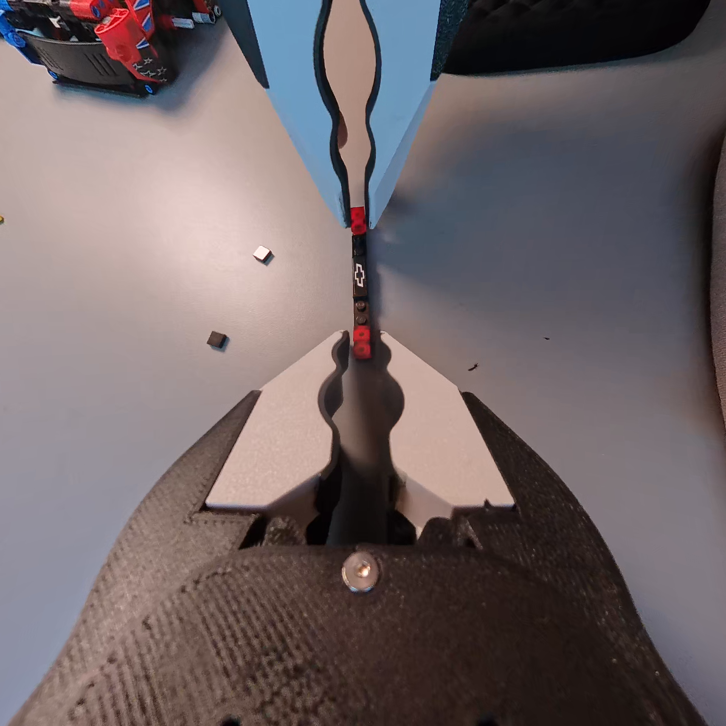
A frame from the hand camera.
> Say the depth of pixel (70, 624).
0.133 metres.
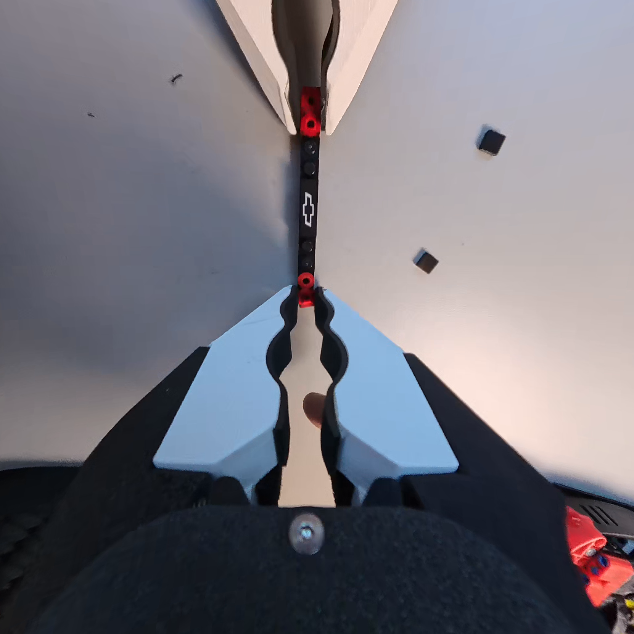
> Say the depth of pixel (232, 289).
0.152 metres.
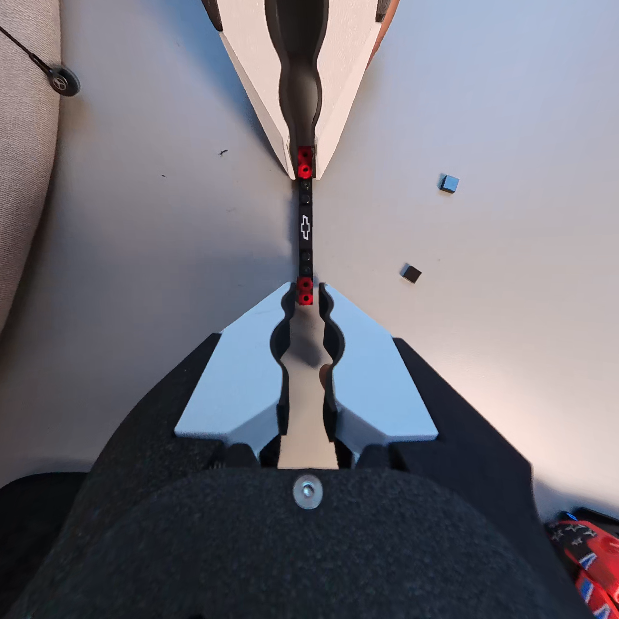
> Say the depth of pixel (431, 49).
0.148 metres.
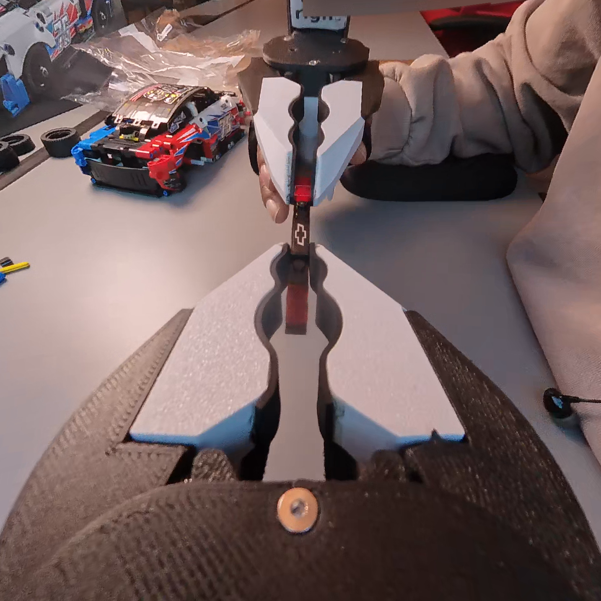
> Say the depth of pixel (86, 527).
0.054 metres.
